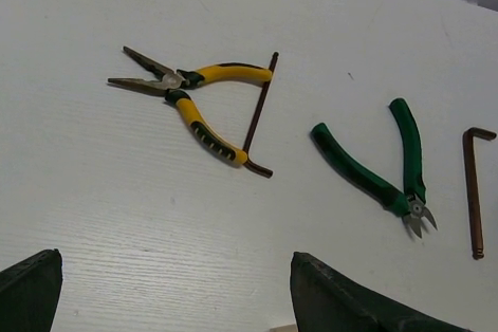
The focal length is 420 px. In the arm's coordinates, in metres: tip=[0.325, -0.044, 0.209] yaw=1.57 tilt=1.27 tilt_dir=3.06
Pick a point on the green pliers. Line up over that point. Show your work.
Green pliers: pixel (406, 205)
Where the gripper would land: (122, 324)
Error right in the picture ≈ 0.269 m
Error up in the picture ≈ 0.118 m
Picture right, in the arm's axes = (cos(yaw), sin(yaw)) = (cos(1.57), sin(1.57)) = (0.001, 1.000)
Picture up, in the arm's axes = (-sin(yaw), cos(yaw)) = (-1.000, 0.001)
Move = error right × picture right + error up × picture up = 0.269 × (0.001, 1.000) + 0.118 × (-1.000, 0.001) = (-0.118, 0.269) m
Target = tip + move = (0.325, -0.044) + (-0.118, 0.269) = (0.207, 0.225) m
Distance to move = √((-0.118)² + 0.269²) = 0.294 m
Already lined up (within 0.02 m)? 0.294 ≥ 0.02, so no
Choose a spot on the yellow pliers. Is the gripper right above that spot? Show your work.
Yellow pliers: pixel (169, 84)
Where the gripper would land: (122, 324)
Error right in the picture ≈ 0.030 m
Error up in the picture ≈ 0.224 m
Picture right, in the arm's axes = (cos(yaw), sin(yaw)) = (cos(1.57), sin(1.57)) = (0.001, 1.000)
Picture up, in the arm's axes = (-sin(yaw), cos(yaw)) = (-1.000, 0.001)
Move = error right × picture right + error up × picture up = 0.030 × (0.001, 1.000) + 0.224 × (-1.000, 0.001) = (-0.224, 0.030) m
Target = tip + move = (0.325, -0.044) + (-0.224, 0.030) = (0.101, -0.014) m
Distance to move = √((-0.224)² + 0.030²) = 0.226 m
Lined up (within 0.02 m)? 0.226 ≥ 0.02, so no
